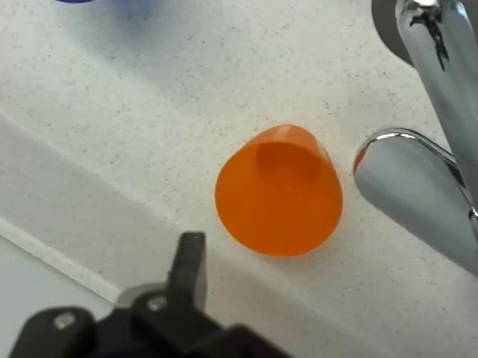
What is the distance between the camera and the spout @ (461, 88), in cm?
~22.2 centimetres
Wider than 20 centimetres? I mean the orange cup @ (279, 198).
nope
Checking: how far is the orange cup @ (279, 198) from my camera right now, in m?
~0.376 metres
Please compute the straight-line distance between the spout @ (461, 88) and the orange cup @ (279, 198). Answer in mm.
~175 millimetres
